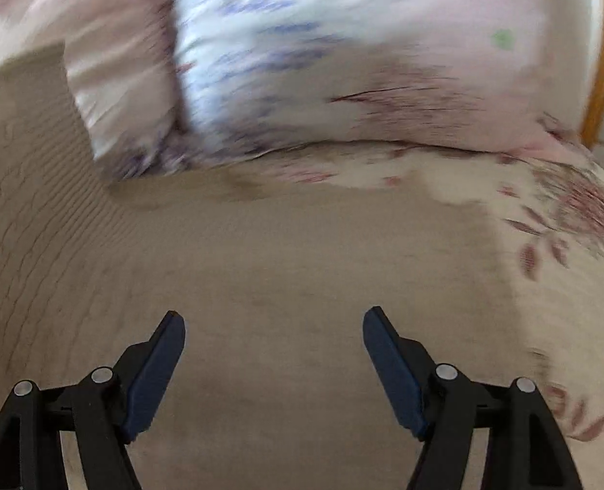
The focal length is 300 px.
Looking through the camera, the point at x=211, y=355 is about 16.0 centimeters away.
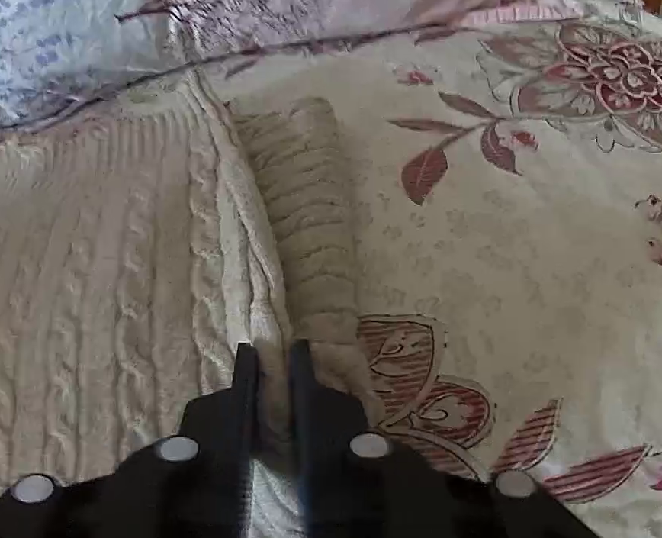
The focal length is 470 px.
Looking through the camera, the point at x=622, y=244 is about 17.3 centimeters away.
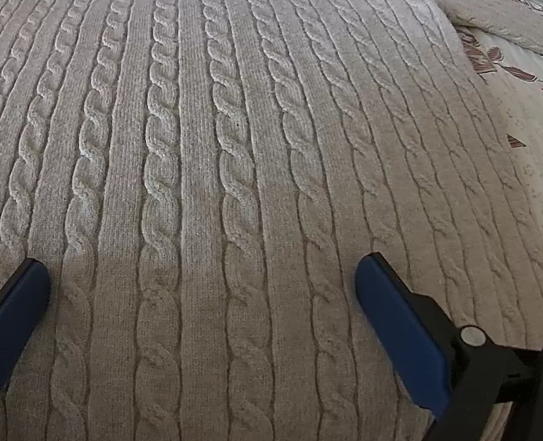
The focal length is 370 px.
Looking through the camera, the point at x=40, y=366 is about 8.8 centimeters away.
